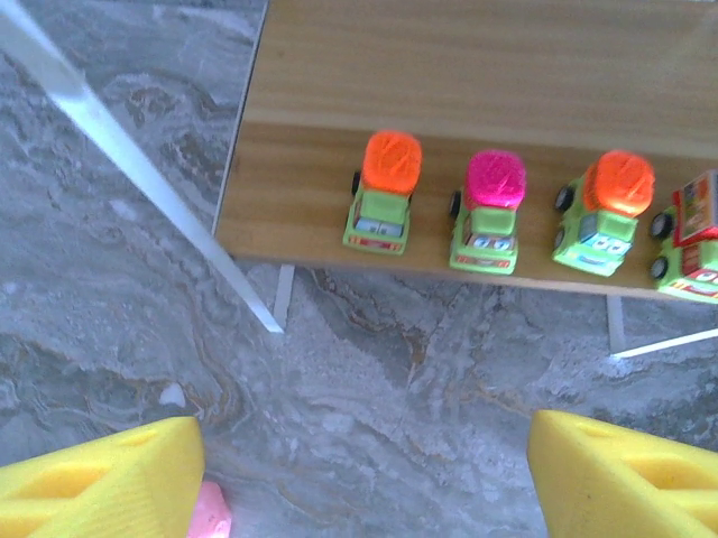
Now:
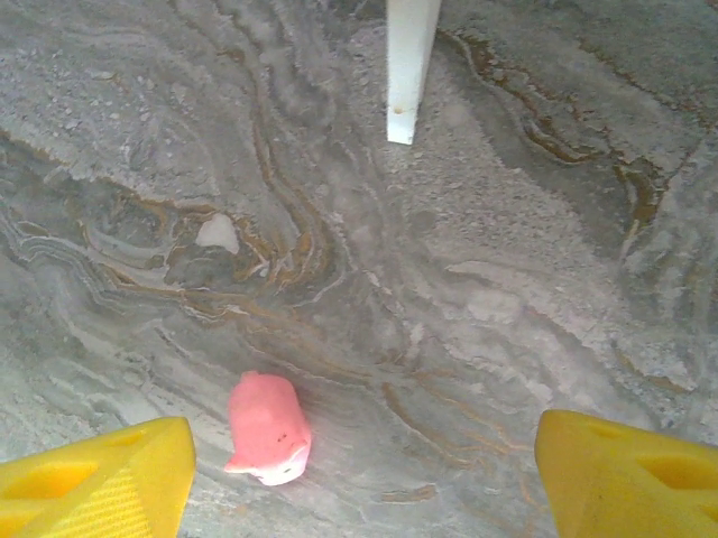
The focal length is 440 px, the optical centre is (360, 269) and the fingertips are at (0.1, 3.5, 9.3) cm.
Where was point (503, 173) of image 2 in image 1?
[337, 343]
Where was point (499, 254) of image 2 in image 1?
[339, 391]
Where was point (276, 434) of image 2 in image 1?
[207, 516]
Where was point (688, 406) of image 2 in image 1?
[453, 470]
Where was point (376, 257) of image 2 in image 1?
[267, 400]
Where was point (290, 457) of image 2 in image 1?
[216, 530]
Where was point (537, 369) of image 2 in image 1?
[365, 458]
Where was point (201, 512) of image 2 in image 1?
out of view
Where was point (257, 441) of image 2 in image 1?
[195, 521]
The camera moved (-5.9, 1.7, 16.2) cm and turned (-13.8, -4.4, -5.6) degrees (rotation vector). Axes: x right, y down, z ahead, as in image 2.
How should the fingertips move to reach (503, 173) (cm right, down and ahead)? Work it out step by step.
Same point in image 1: (337, 343)
Lens distortion: small
With the camera's turn undone = (337, 343) rotated by (13.8, 4.4, 5.6) degrees = (369, 235)
Parallax in x = 369 - 503 = -134 px
Pixels from centre = 369 - 360 = 9 px
Depth = (focal length * move right - pixels from centre * move ahead) / parallax = (440 * (-5.9) - 9 * 16.2) / (-134) = (-2596 - 145.8) / (-134) = -2741.8 / (-134) = 20.5 cm
Right of the camera = (x - centre x) * depth / focal length = (503 - 360) * 20.5 / 440 = 6.7 cm
Down from the camera = (y - centre y) * depth / focal length = (173 - 269) * 20.5 / 440 = -4.5 cm
Offset = (right, down, depth) - fingertips = (6.7, -4.5, 20.5) - (0.1, 3.5, 9.3) = (6.6, -8.0, 11.2) cm
Between the fingers? no
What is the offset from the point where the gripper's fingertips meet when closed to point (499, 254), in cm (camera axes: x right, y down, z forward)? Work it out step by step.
Same point in image 1: (339, 391)
Lens distortion: small
With the camera's turn undone = (339, 391) rotated by (13.8, 4.4, 5.6) degrees = (367, 281)
Parallax in x = 367 - 499 = -132 px
Pixels from centre = 367 - 360 = 7 px
Depth = (focal length * move right - pixels from centre * move ahead) / parallax = (440 * (-5.9) - 7 * 16.2) / (-132) = (-2596 - 113.4) / (-132) = -2709.4 / (-132) = 20.5 cm
Right of the camera = (x - centre x) * depth / focal length = (499 - 360) * 20.5 / 440 = 6.5 cm
Down from the camera = (y - centre y) * depth / focal length = (254 - 269) * 20.5 / 440 = -0.7 cm
Offset = (right, down, depth) - fingertips = (6.5, -0.7, 20.5) - (0.1, 3.5, 9.3) = (6.4, -4.2, 11.2) cm
Between the fingers? no
